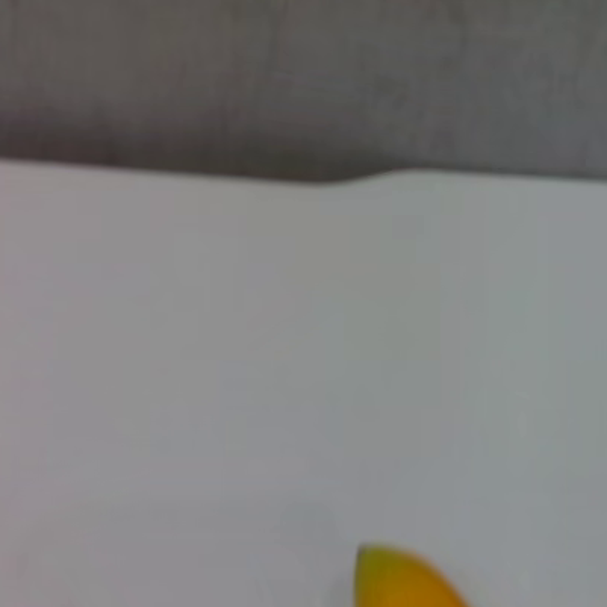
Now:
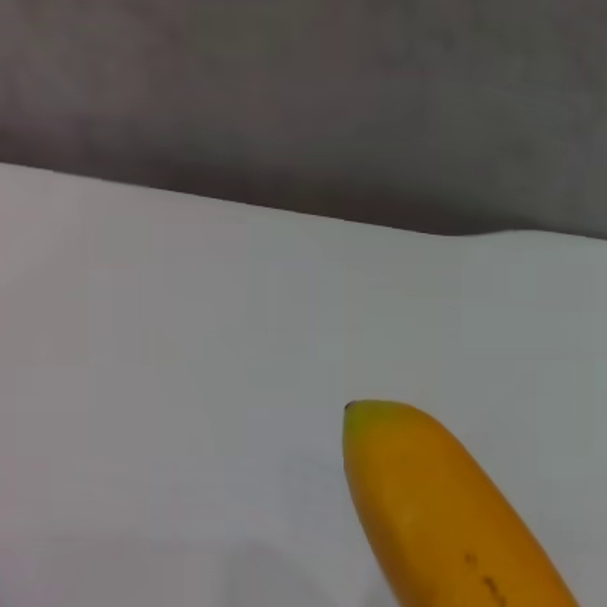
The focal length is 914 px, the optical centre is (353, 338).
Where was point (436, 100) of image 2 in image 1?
[289, 39]
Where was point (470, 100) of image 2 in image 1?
[324, 36]
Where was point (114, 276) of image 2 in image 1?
out of view
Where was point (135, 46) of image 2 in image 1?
out of view
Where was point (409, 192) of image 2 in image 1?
[276, 139]
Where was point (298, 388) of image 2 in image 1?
[163, 358]
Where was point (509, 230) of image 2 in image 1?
[382, 170]
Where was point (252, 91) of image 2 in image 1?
[95, 44]
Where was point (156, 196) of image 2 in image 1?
[6, 165]
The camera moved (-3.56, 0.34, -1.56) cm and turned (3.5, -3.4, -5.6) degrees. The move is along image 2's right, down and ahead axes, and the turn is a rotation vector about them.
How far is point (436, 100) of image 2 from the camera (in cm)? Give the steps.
Same point in image 1: (289, 39)
Lens distortion: small
Corrected for the turn = (289, 39) rotated by (-3.5, 3.4, 5.6) degrees = (370, 98)
Shift in x = 370 - 436 = -66 px
Pixels from centre = 370 - 353 = 17 px
Depth = (focal length * move right - pixels from centre * move ahead) / shift = (914 * (-3.56) - 17 * (-1.56)) / (-66) = (-3253.84 - (-26.52)) / (-66) = -3227.32 / (-66) = 48.9 cm
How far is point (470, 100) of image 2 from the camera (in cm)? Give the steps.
Same point in image 1: (324, 36)
Lens distortion: small
Corrected for the turn = (324, 36) rotated by (-3.5, 3.4, 5.6) degrees = (405, 98)
Shift in x = 405 - 470 = -65 px
Pixels from centre = 405 - 353 = 52 px
Depth = (focal length * move right - pixels from centre * move ahead) / shift = (914 * (-3.56) - 52 * (-1.56)) / (-65) = (-3253.84 - (-81.12)) / (-65) = -3172.72 / (-65) = 48.8 cm
